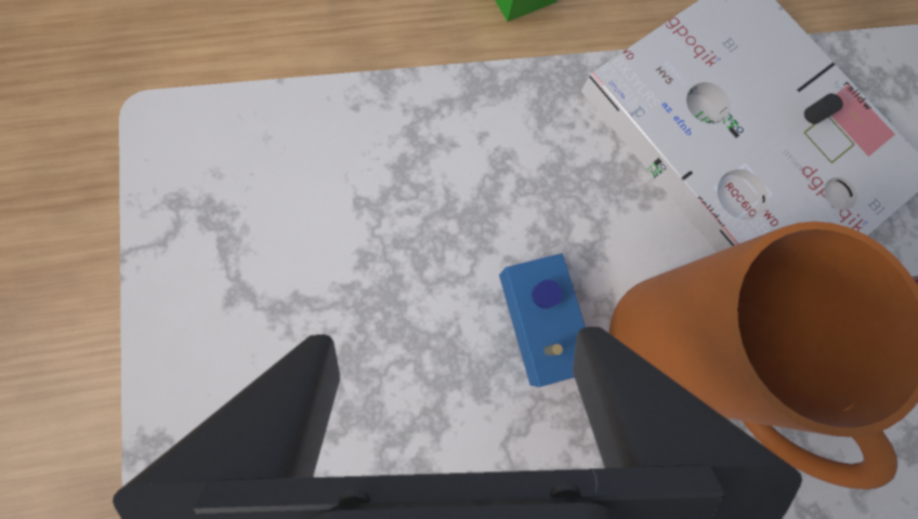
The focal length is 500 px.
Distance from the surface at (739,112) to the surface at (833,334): 14.2 cm
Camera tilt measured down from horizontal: 77°
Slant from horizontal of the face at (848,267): 90°
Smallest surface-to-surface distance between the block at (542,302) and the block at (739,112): 8.4 cm
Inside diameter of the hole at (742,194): 3.0 cm
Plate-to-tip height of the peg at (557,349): 1.6 cm
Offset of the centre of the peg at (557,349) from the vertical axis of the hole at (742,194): 14.5 cm
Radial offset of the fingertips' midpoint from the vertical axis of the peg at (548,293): 6.3 cm
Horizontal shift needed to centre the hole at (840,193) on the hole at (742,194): 5.9 cm
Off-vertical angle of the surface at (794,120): 90°
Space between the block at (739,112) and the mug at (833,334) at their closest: 1.9 cm
